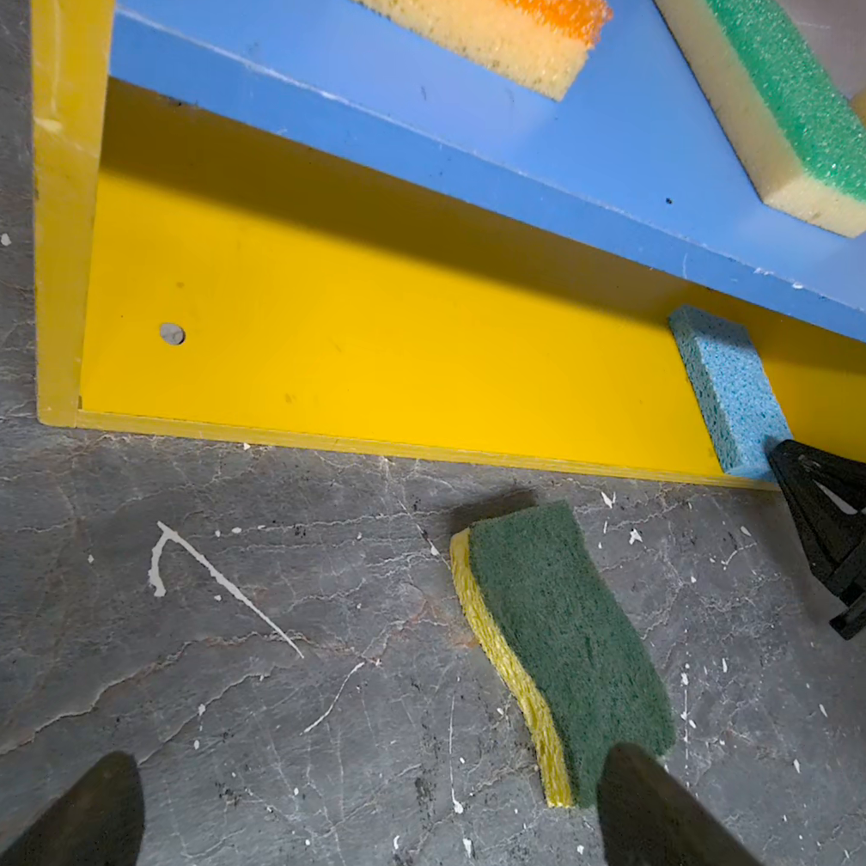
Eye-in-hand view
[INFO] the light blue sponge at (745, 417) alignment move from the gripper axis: right by 25 centimeters / down by 6 centimeters
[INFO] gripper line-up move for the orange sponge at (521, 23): right by 4 centimeters / up by 12 centimeters
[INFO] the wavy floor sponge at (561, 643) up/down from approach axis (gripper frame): down by 8 centimeters
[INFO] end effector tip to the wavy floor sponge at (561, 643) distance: 17 centimeters
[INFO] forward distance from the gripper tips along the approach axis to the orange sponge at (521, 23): 11 centimeters
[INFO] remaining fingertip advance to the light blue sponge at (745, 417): 29 centimeters
